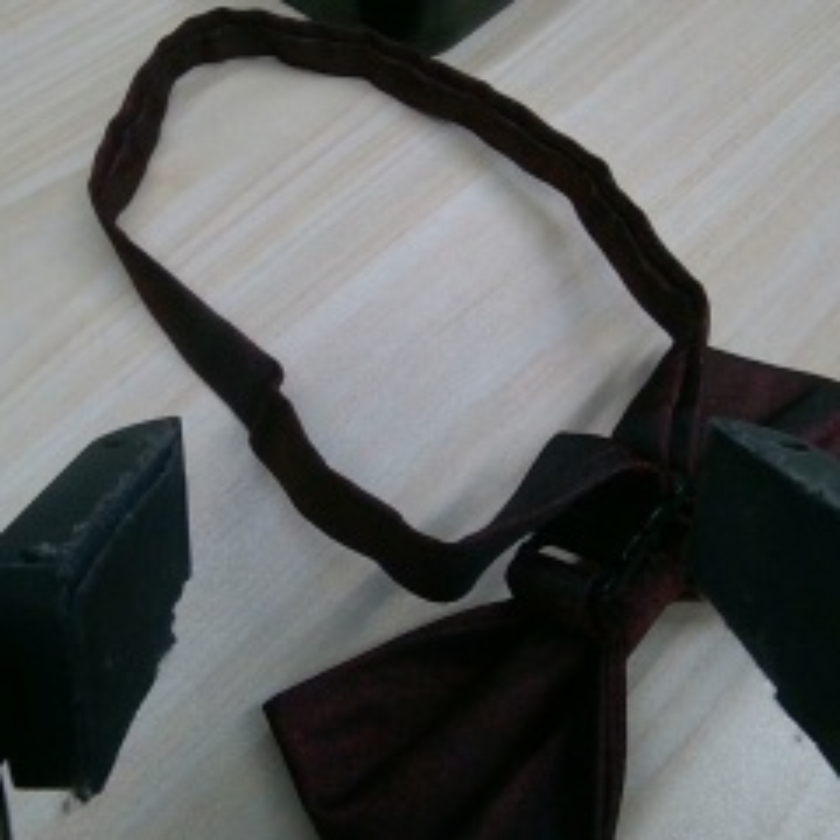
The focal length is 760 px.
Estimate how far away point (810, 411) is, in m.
0.134
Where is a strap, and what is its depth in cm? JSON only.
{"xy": [561, 162], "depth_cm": 17.6}
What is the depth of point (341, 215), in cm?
18.1
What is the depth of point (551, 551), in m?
0.120
